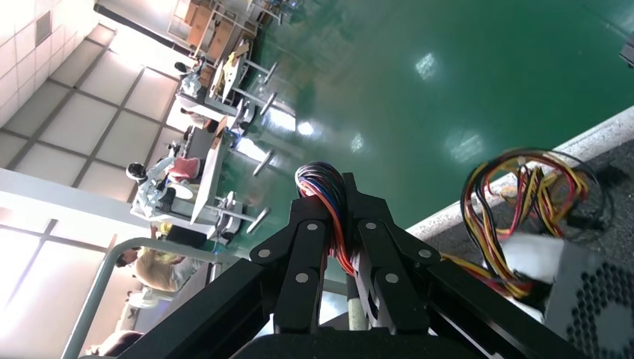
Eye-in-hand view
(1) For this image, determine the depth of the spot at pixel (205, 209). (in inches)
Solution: roughly 182.2 in
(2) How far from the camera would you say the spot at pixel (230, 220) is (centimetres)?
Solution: roughly 457.4 cm
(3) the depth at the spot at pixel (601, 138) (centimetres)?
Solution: roughly 34.9 cm
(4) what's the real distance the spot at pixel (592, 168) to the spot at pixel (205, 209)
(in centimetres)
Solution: roughly 468.3 cm
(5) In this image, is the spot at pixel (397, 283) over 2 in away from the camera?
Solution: yes
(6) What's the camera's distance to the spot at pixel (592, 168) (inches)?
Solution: roughly 14.5 in
